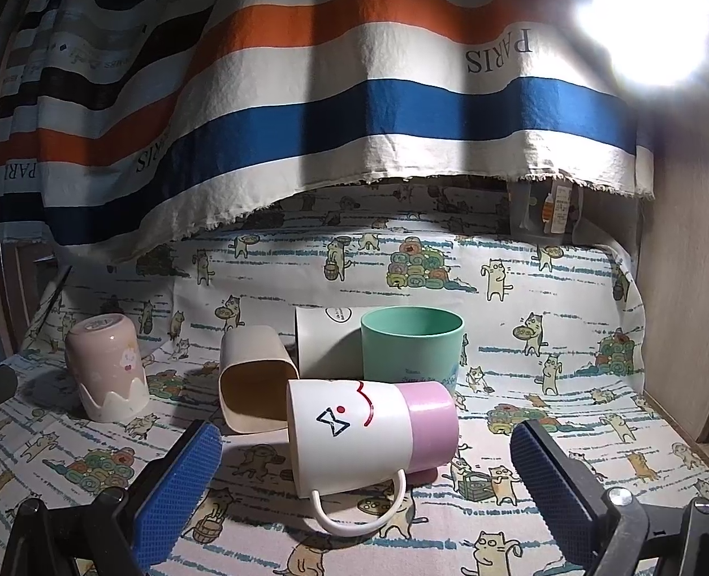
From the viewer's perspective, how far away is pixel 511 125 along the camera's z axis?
340 mm

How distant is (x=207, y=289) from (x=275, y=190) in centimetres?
19.0

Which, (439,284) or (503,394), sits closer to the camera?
(503,394)

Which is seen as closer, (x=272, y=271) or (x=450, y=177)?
(x=272, y=271)

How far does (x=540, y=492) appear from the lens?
73 millimetres

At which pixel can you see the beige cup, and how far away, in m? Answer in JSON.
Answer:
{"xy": [255, 386], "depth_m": 0.331}

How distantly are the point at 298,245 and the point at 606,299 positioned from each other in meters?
0.415

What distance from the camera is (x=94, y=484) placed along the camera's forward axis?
182 mm

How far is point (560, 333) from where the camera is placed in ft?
1.235

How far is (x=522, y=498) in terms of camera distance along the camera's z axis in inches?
7.48

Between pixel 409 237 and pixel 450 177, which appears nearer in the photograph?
pixel 409 237

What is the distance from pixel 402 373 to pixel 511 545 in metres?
0.156

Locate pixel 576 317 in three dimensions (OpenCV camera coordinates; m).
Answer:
(0.285, 0.032, 0.379)

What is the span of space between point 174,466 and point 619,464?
1.034ft

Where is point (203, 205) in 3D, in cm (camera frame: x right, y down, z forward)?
(-16.0, -9.1, 34.0)

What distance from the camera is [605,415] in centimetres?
27.0

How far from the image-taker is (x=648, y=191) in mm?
286

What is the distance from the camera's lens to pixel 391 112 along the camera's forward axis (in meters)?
0.326
